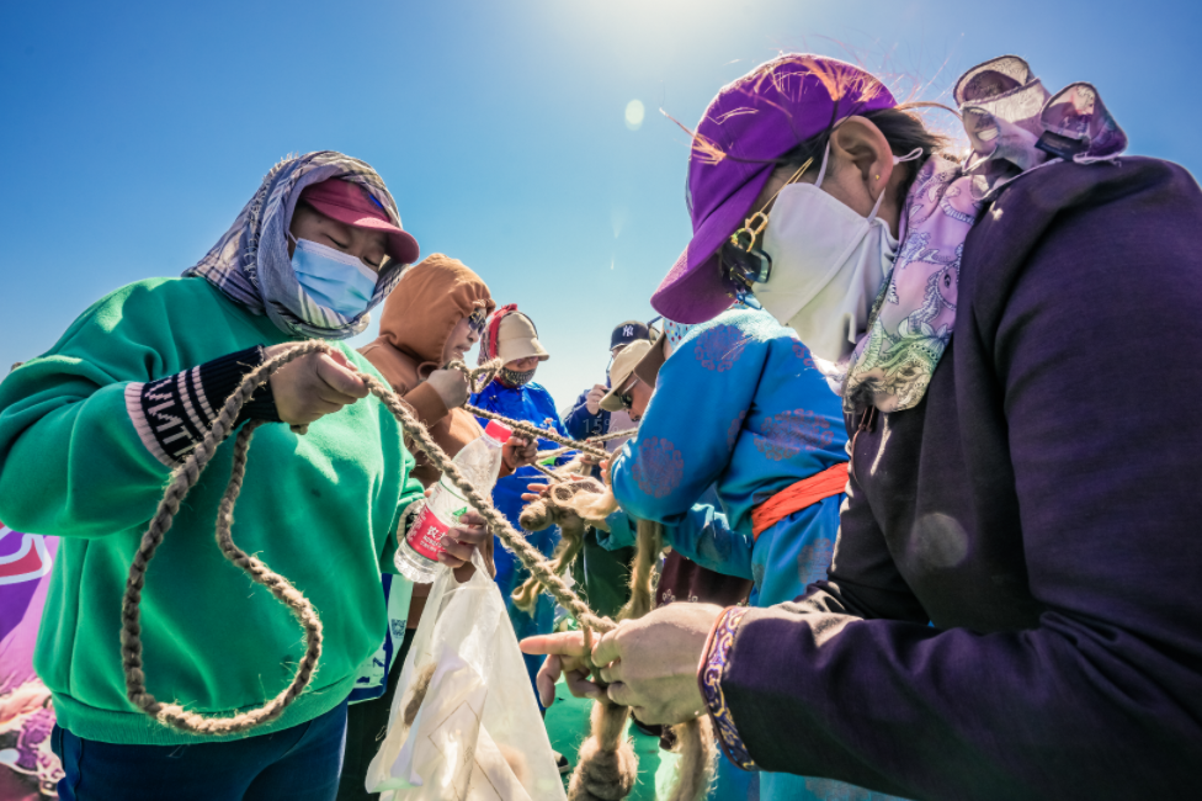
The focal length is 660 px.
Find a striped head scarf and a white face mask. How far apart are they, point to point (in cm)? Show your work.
Striped head scarf: pixel (267, 249), depth ≈ 87.9 cm
White face mask: pixel (824, 266), depth ≈ 61.6 cm
Offset in the image plane ≈ 65.6 cm
Depth offset = 87.9 − 61.6 = 26.3 cm
Total distance = √(offset in the image plane² + depth offset²) = √(65.6² + 26.3²) = 70.7 cm
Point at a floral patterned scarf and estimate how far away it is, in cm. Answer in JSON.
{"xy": [953, 211], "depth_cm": 51.6}
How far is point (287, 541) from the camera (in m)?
0.804
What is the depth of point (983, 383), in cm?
44.7
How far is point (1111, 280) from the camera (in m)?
0.378
